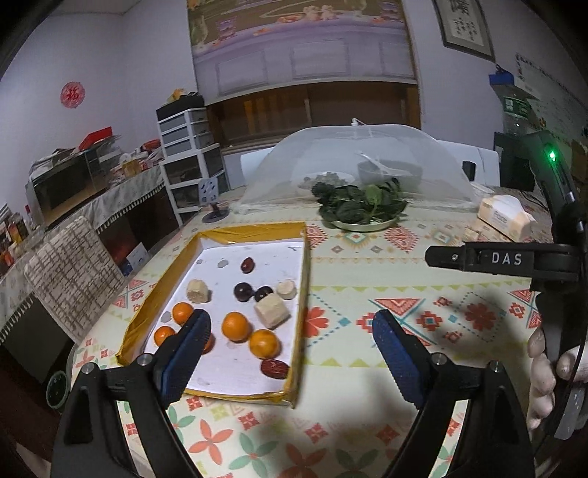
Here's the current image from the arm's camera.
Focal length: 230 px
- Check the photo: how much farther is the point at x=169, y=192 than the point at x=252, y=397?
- 135.3 centimetres, approximately.
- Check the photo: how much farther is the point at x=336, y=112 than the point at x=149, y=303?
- 108.6 centimetres, approximately.
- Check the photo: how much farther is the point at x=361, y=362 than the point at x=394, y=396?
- 4.4 centimetres, approximately.
